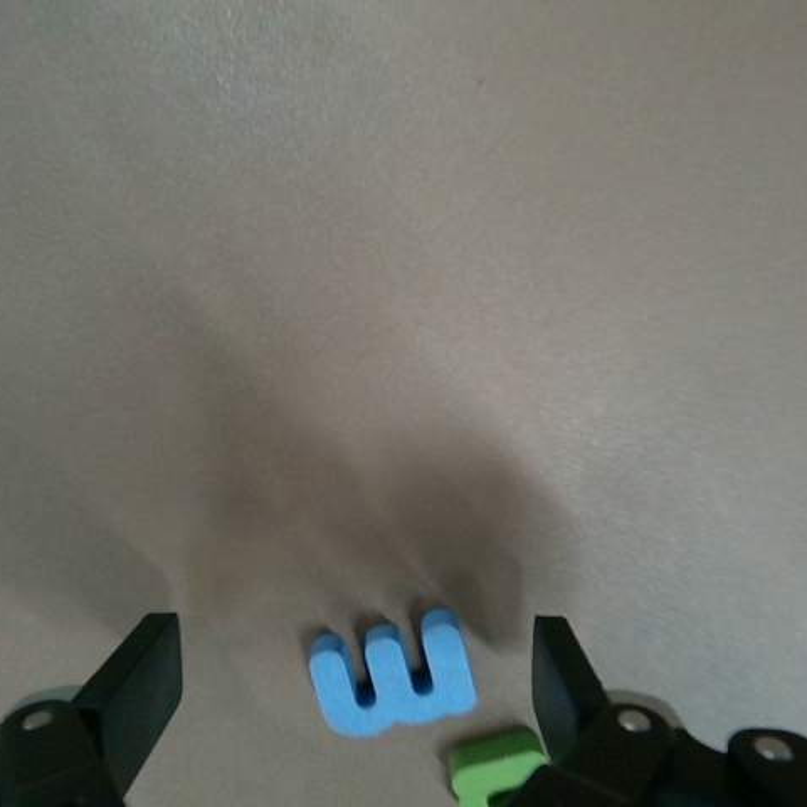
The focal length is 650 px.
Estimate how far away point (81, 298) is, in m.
0.139
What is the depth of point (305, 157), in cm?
13.4
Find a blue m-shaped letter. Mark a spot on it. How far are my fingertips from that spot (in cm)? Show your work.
Where the fingertips would meet: at (356, 657), depth ≈ 16.4 cm
Blue m-shaped letter: at (392, 680), depth ≈ 15.2 cm
Forward = object depth − fingertip depth = 15.2 − 16.4 = -1.2 cm
Right of the fingertips ≈ 0.9 cm
Down from the fingertips ≈ 0.1 cm
Total distance = √(forward² + right² + down²) = √((-1.2)² + 0.9² + 0.1²) = 1.5 cm
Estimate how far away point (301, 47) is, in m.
0.130
